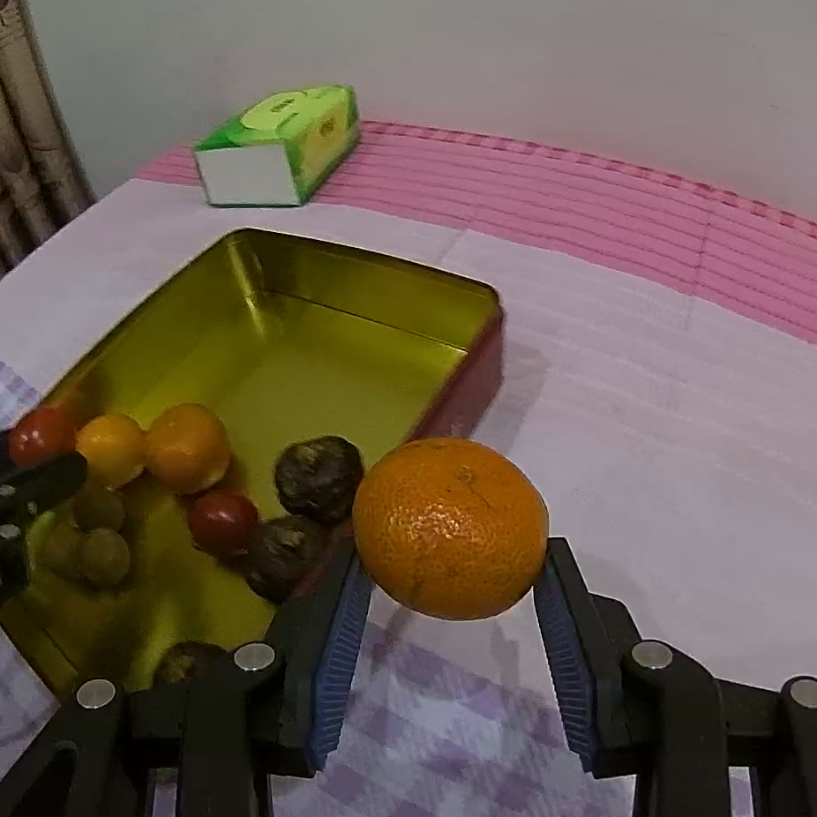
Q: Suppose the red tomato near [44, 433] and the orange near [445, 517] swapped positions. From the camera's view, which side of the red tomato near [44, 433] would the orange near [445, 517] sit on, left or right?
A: left
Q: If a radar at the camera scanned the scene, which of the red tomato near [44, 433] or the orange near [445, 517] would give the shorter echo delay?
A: the orange
